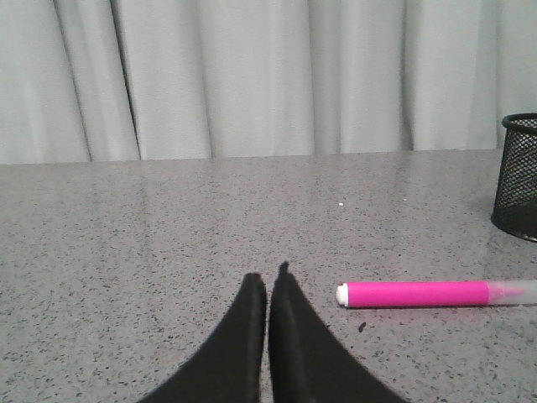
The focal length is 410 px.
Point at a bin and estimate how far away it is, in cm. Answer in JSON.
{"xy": [516, 176], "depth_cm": 36.3}
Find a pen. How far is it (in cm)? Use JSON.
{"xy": [428, 292], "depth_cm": 27.4}
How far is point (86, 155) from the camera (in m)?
0.620
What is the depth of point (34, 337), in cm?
25.9
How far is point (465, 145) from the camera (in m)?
0.643
